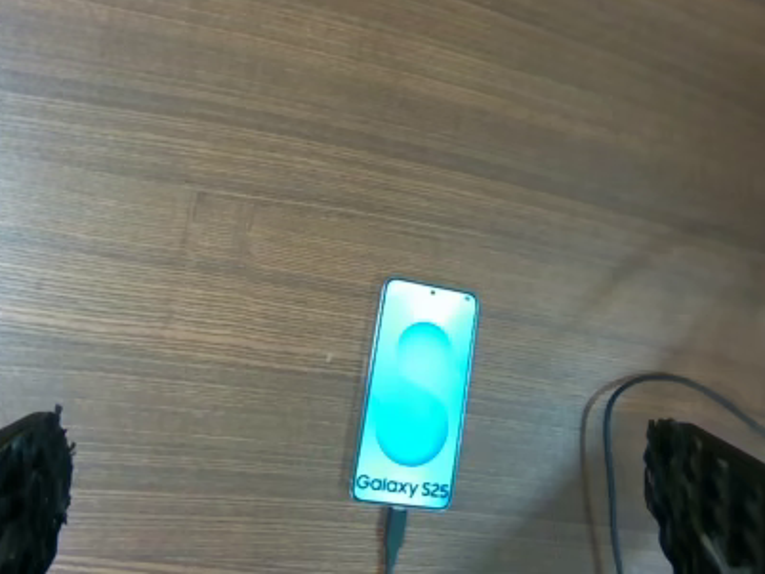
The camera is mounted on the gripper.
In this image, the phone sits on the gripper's right.
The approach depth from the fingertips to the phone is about 255 mm.
